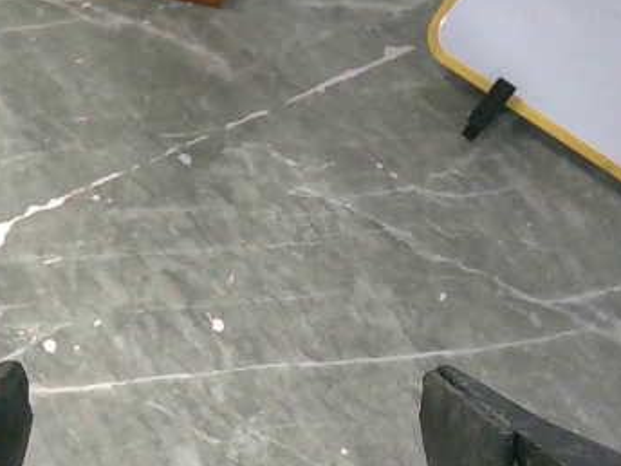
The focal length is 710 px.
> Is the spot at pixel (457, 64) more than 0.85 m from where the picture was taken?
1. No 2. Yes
1
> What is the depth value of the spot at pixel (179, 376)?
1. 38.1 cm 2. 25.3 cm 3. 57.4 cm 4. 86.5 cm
1
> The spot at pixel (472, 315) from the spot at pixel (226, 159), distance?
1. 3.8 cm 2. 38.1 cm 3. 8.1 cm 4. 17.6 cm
4
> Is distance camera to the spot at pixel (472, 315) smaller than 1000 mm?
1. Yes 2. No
1
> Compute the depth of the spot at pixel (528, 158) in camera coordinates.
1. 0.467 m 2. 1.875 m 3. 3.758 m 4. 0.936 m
1
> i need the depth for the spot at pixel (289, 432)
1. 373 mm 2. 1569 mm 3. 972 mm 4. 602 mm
1
